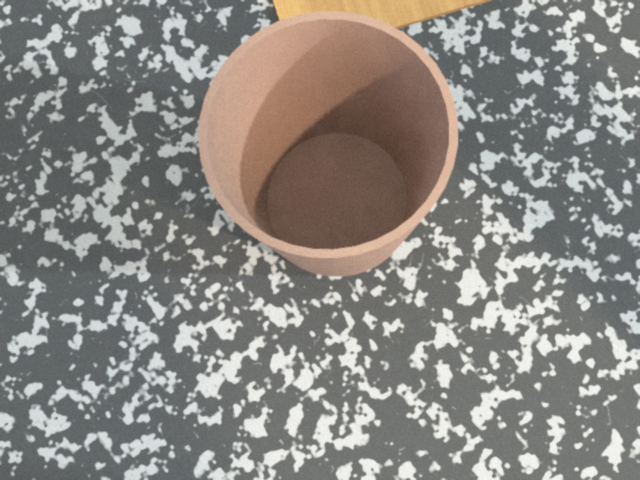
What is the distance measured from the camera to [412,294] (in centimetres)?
51.9

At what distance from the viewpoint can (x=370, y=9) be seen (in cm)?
54.7

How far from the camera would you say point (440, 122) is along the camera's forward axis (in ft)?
1.50

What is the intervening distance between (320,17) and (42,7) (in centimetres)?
15.6

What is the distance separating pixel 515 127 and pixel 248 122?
0.379 ft

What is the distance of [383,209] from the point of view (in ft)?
1.72

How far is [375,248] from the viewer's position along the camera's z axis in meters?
0.43

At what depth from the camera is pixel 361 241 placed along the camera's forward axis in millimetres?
521

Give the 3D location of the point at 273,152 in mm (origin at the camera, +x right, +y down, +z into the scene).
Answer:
(-18, -34, 520)

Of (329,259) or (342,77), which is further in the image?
(342,77)

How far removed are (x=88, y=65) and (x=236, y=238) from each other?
0.10 m

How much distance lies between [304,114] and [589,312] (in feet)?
0.44

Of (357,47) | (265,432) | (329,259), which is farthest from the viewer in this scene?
(265,432)

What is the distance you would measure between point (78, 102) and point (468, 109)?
160 millimetres

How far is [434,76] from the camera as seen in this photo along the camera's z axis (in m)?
0.45

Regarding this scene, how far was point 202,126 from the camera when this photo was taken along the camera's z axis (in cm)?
44.8

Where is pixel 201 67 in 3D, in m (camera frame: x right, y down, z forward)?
(-0.049, -0.071, 0.547)

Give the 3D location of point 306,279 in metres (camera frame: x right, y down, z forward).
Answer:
(-0.005, 0.016, 0.523)

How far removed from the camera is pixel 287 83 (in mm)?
488

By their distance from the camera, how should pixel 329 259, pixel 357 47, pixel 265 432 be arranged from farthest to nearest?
pixel 265 432 > pixel 357 47 > pixel 329 259

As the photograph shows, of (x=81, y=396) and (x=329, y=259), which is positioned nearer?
(x=329, y=259)

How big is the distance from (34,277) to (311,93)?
0.441 feet
